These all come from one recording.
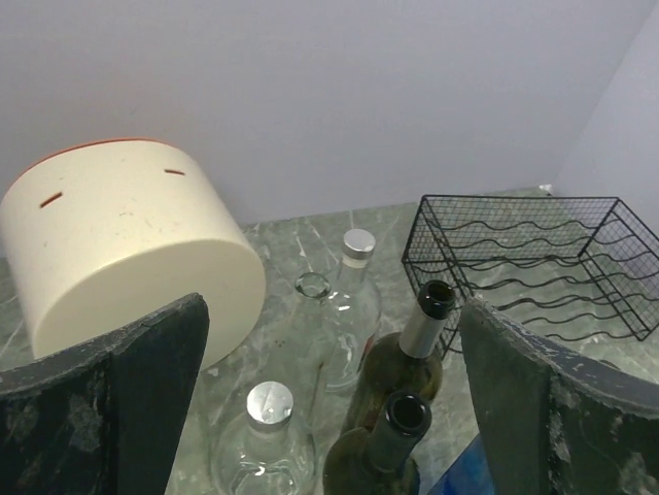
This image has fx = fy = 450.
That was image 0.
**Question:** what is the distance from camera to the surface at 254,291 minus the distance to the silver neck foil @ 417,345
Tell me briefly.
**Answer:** 14.5 cm, approximately.

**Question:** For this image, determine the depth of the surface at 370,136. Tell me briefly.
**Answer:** It's 75.6 cm away.

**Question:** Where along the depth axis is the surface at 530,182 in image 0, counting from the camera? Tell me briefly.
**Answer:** It's 99.8 cm away.

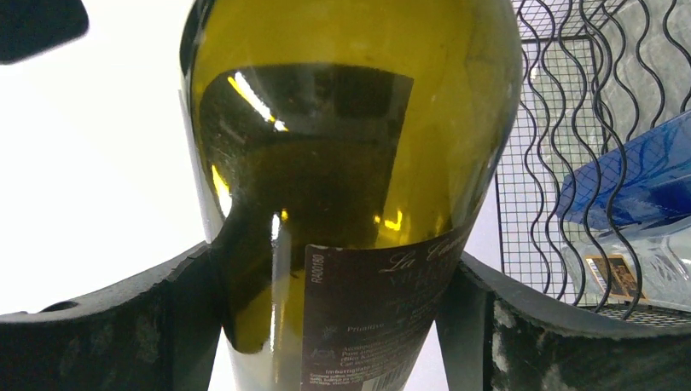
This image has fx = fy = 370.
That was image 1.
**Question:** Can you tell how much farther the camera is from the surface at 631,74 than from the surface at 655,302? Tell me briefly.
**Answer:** The surface at 631,74 sits 12.4 cm further back.

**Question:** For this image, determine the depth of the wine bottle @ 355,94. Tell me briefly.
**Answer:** Depth: 6.9 cm.

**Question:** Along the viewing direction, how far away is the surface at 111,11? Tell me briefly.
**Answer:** Its depth is about 54.9 cm.

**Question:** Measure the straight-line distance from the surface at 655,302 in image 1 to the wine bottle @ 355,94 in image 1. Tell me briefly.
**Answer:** approx 36.9 cm

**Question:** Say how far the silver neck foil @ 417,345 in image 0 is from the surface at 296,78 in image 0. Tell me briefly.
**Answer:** Roughly 44.4 cm.

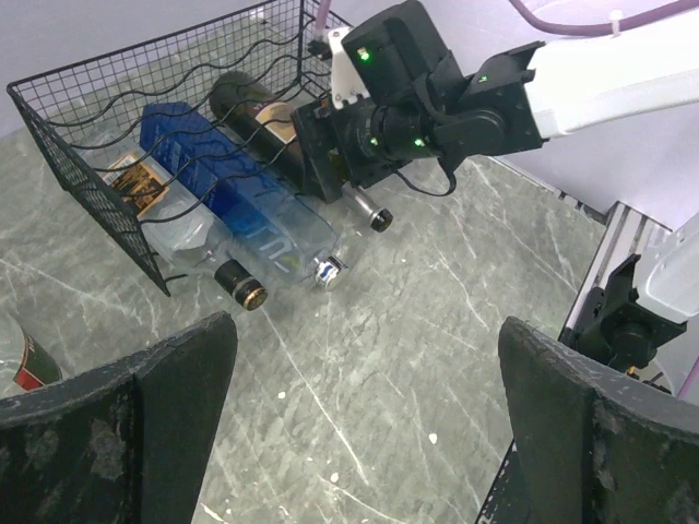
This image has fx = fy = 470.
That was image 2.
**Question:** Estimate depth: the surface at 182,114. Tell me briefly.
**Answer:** The depth is 56.8 cm.

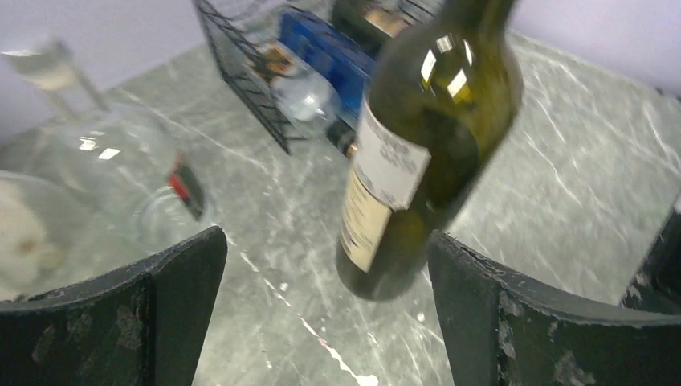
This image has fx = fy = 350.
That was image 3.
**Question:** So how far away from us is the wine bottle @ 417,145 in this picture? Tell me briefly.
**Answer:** Its depth is about 15.7 cm.

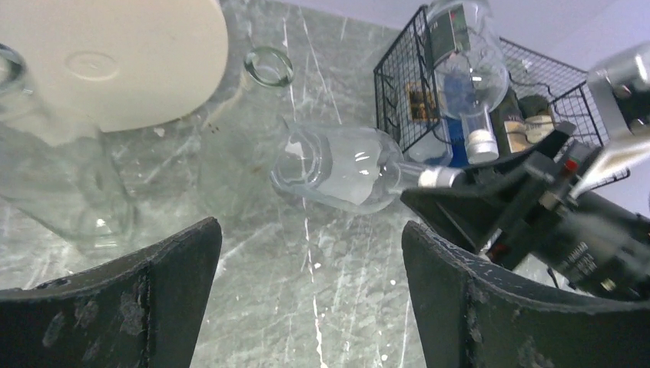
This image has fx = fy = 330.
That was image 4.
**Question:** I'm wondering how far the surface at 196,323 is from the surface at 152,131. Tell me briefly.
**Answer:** Just about 35.2 cm.

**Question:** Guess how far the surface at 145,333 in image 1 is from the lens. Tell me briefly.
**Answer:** Looks like 8.0 cm.

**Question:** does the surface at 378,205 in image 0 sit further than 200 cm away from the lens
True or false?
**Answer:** false

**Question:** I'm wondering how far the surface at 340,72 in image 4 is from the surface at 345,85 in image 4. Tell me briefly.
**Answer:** About 2.7 cm.

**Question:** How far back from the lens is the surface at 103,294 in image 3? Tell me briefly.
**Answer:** I'd say 7.5 cm.

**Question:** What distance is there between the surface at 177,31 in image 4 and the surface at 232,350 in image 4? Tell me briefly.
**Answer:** Around 31.7 cm.

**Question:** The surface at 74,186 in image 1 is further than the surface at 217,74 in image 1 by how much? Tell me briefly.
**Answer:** The surface at 74,186 in image 1 is 44.6 cm farther back.

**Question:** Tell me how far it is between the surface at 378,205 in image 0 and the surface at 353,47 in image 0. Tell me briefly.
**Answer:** Just about 31.7 cm.

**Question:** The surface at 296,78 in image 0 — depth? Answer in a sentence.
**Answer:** The camera is 64.0 cm from the surface at 296,78 in image 0.

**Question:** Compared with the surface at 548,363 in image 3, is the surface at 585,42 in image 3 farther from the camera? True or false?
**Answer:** true

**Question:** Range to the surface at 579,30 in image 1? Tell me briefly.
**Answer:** Maybe 53.4 cm.

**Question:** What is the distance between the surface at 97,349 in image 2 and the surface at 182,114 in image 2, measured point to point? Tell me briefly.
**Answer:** roughly 28.0 cm

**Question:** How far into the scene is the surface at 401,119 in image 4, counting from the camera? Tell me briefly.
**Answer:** Its depth is about 50.3 cm.

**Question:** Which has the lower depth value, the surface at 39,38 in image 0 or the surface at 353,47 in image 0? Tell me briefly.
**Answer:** Closer: the surface at 39,38 in image 0

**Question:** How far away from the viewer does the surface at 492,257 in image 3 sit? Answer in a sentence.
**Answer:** The camera is 37.4 cm from the surface at 492,257 in image 3.

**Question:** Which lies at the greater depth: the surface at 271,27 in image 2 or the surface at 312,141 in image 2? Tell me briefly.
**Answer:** The surface at 271,27 in image 2 is farther.

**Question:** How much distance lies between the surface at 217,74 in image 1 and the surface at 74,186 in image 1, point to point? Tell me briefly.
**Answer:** Approximately 57.1 cm.

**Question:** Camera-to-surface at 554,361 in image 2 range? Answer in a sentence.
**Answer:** The camera is 10.1 cm from the surface at 554,361 in image 2.

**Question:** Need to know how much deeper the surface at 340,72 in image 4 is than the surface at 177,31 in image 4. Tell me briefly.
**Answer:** Close to 29.3 cm.

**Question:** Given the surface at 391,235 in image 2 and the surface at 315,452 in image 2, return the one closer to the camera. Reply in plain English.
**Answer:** The surface at 315,452 in image 2, by the look of it.

